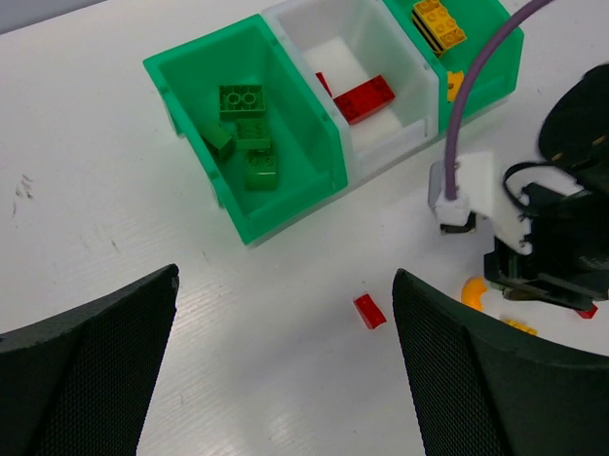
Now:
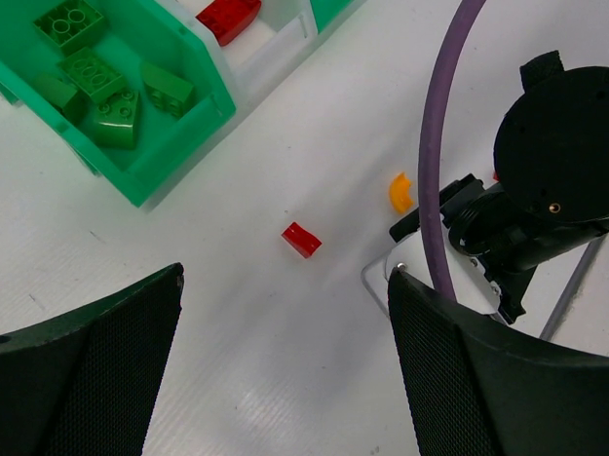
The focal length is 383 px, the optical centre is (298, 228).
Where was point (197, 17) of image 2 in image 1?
[337, 99]
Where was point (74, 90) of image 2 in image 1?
[229, 137]
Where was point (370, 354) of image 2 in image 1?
[401, 436]
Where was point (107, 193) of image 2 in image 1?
[224, 224]
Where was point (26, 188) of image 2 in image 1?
[167, 203]
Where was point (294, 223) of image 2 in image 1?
[367, 295]
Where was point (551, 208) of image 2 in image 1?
moved
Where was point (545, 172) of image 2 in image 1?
moved
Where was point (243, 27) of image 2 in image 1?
[373, 113]
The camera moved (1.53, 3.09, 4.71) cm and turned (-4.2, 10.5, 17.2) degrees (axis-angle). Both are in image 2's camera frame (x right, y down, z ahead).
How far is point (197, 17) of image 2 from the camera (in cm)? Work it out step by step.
Same point in image 1: (337, 99)
Lens distortion: small
Corrected for the turn = (337, 99) rotated by (4.2, -10.5, -17.2) degrees = (222, 71)
Parallax in y = 71 - 17 = 54 px
Pixels from centre = 71 - 228 = -157 px
Depth = (focal length * move down - pixels from centre * move ahead) / parallax = (383 * 3.09 - (-157) * 4.71) / 54 = (1183.47 - (-739.47)) / 54 = 1922.94 / 54 = 35.6 cm
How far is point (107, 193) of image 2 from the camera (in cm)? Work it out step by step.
Same point in image 1: (224, 224)
Lens distortion: small
Corrected for the turn = (224, 224) rotated by (4.2, -10.5, -17.2) degrees = (147, 229)
Parallax in x = 147 - 107 = 40 px
Pixels from centre = 147 - 298 = -151 px
Depth = (focal length * move right - pixels from centre * move ahead) / parallax = (383 * 1.53 - (-151) * 4.71) / 40 = (585.99 - (-711.21)) / 40 = 1297.2 / 40 = 32.4 cm
